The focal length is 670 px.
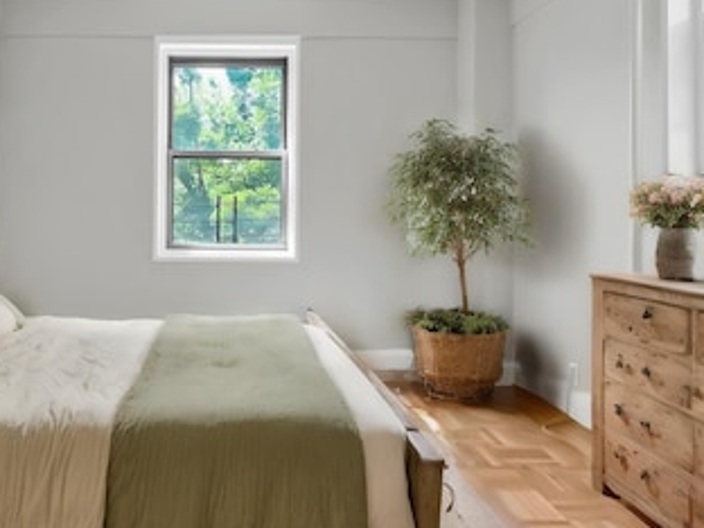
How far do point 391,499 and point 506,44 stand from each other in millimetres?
3713

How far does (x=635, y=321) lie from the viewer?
2.90 m

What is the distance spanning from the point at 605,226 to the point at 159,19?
10.5ft

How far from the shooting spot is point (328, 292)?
16.2 ft

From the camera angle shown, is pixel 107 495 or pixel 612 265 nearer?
pixel 107 495

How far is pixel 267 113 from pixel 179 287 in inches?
58.0

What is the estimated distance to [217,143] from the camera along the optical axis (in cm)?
496

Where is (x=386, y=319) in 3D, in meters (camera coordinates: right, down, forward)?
(0.22, 0.38, 5.01)

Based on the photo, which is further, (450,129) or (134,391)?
(450,129)

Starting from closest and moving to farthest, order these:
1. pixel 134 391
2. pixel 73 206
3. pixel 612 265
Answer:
1. pixel 134 391
2. pixel 612 265
3. pixel 73 206

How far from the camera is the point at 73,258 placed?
4.62 metres

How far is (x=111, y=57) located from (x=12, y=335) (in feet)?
8.26

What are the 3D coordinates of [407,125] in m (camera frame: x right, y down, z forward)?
(0.38, -1.02, 4.94)

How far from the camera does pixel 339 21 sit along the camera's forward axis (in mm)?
4781

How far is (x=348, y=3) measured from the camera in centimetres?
478

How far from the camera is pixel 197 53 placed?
4815 mm

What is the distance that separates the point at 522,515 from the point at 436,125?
2.73 m

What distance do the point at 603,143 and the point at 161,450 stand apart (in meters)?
2.88

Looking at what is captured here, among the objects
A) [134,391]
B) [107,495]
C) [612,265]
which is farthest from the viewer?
[612,265]

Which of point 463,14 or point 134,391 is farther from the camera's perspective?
point 463,14

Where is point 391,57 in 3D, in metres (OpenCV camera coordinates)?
(0.27, -1.51, 4.88)

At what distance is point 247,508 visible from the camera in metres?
1.82

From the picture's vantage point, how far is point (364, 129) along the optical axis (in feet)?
16.0
